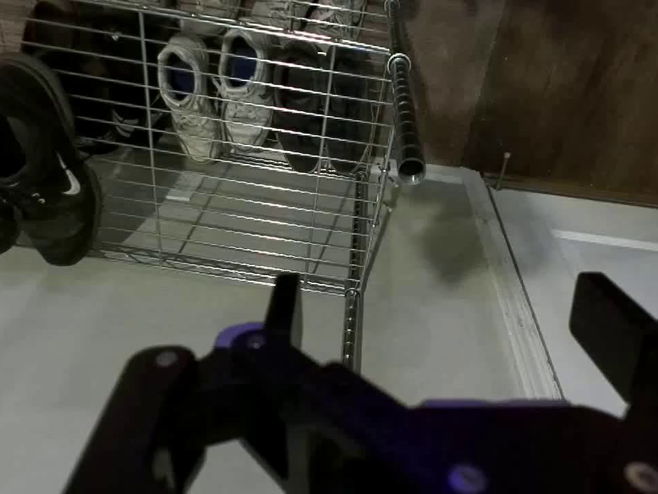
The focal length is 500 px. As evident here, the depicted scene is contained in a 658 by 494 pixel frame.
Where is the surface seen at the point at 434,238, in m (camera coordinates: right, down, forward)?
(0.167, -0.014, 0.794)

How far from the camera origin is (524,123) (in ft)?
2.92

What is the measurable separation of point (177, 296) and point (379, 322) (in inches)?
9.88

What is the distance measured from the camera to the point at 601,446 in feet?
0.28

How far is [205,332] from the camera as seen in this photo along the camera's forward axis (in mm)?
570

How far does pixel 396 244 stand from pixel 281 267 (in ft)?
0.64

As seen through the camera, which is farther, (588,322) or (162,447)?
(588,322)

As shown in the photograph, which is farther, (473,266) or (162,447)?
(473,266)

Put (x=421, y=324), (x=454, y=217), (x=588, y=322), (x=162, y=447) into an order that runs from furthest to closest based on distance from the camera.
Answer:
(x=454, y=217), (x=421, y=324), (x=588, y=322), (x=162, y=447)

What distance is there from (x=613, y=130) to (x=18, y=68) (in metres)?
0.89

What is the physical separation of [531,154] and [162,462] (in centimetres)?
95.7

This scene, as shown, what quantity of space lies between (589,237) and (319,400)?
34.73 inches

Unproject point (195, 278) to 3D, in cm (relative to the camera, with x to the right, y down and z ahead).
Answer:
(-16.6, 3.9, 63.5)

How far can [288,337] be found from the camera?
12.4 cm

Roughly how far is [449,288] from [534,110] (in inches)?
15.53

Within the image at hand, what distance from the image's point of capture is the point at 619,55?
0.81 m

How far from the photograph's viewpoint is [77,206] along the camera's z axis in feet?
1.76

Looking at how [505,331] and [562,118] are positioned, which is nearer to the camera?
[505,331]

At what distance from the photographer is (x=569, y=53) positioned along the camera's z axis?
0.82 meters

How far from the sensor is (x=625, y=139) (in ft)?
2.92

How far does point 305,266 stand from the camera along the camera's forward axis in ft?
2.24

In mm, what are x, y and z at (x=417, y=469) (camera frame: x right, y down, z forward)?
(13, 32, 71)

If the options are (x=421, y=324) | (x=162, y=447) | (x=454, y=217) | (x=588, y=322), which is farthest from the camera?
(x=454, y=217)
